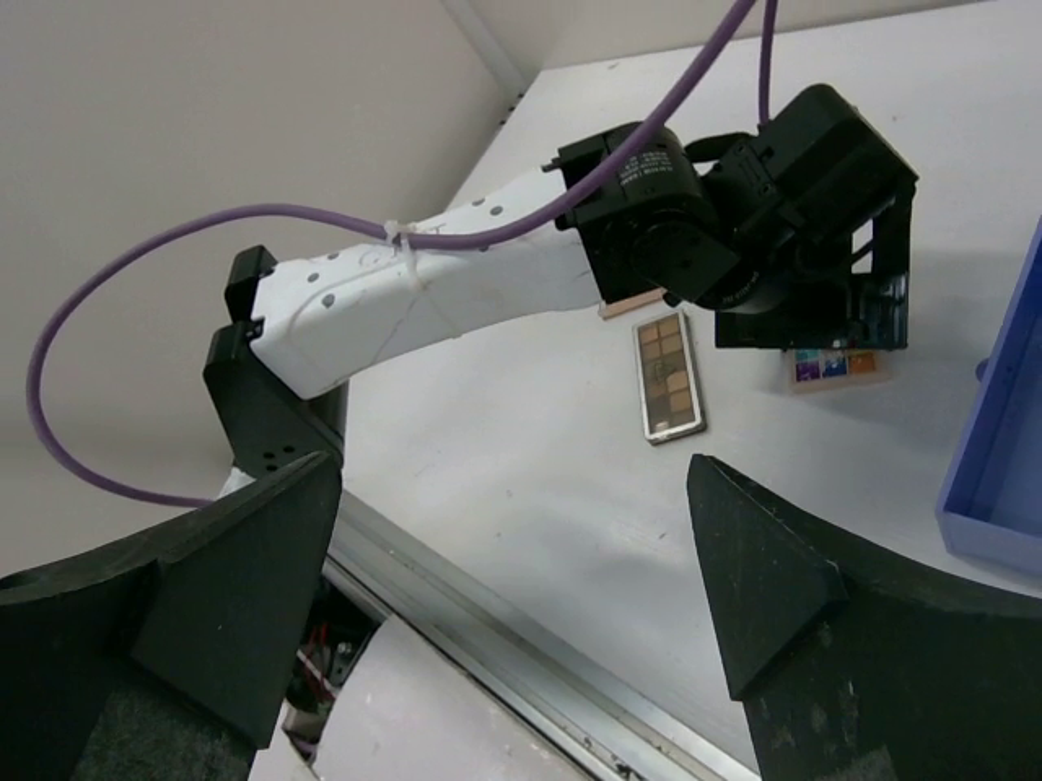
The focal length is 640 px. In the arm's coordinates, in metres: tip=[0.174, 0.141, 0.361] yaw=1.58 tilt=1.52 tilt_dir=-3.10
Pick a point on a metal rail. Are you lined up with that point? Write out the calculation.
Metal rail: pixel (538, 653)
Spot straight below the gripper: (837, 706)
Gap right in the picture ≈ -0.215 m
Gap up in the picture ≈ 0.059 m
Picture right, in the arm's axes = (cos(yaw), sin(yaw)) = (cos(1.58), sin(1.58)) = (-0.009, 1.000)
Picture up, in the arm's axes = (-sin(yaw), cos(yaw)) = (-1.000, -0.009)
Move = gap right · picture right + gap up · picture up = -0.215 · (-0.009, 1.000) + 0.059 · (-1.000, -0.009) = (-0.057, -0.216) m
Goal = tip + move = (0.174, 0.141) + (-0.057, -0.216) = (0.117, -0.075) m
Distance to move = √((-0.057)² + (-0.216)²) = 0.223 m
Lined up (within 0.02 m)? 0.223 ≥ 0.02, so no
